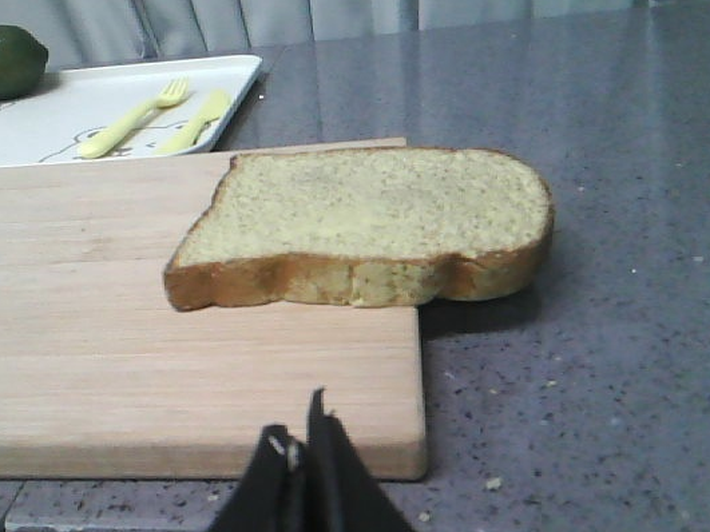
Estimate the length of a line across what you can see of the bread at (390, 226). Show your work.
True size ≈ 13.9 cm
Endpoints: (191, 229), (553, 224)
Size in the image = √((553 − 191)² + (229 − 224)²) = 362 px
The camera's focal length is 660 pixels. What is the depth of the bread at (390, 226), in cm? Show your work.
Depth = focal length × true size / size in the image = 660 × 13.9 / 362 = 25.3 cm
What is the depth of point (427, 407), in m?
0.213
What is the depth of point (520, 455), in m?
0.191
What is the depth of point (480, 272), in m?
0.228
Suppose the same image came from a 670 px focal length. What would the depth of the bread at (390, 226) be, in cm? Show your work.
Depth = focal length × true size / size in the image = 670 × 13.9 / 362 = 25.7 cm
